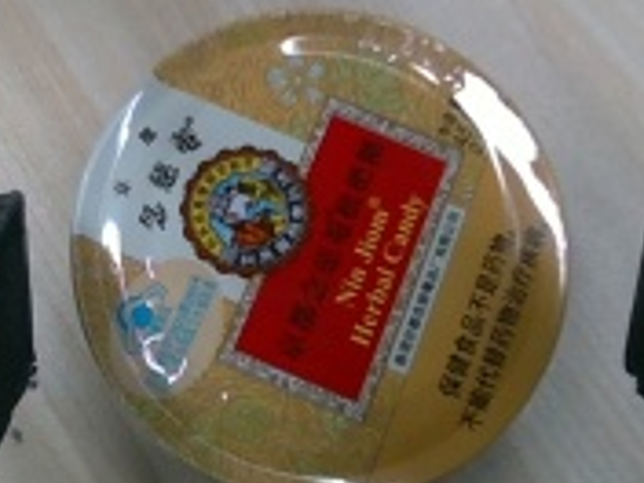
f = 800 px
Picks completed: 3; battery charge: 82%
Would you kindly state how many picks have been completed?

Three picks have been completed.

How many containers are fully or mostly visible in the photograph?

One container

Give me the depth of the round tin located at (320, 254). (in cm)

11.1 centimeters

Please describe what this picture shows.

The picture shows a round, gold-coloured Nin Jiom Herbal Candy tin with a red label on a pale, wood-grained surface, with dark gripper parts at the left and right edges.

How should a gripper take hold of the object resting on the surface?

It should grasp the container gently by opposite sides of its rim, taking care not to dent it.

